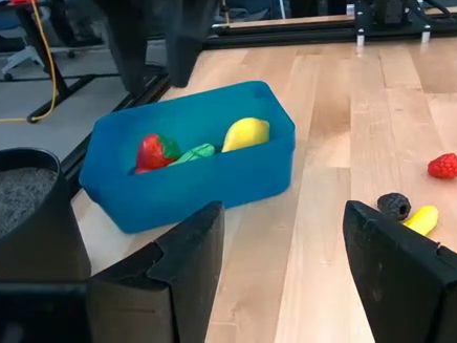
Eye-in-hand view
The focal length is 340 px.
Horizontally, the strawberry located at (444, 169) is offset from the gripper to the right.
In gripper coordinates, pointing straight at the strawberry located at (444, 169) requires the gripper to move down.
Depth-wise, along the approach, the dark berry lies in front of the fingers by 5.8 inches.
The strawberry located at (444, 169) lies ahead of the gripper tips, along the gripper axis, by 7.3 inches.
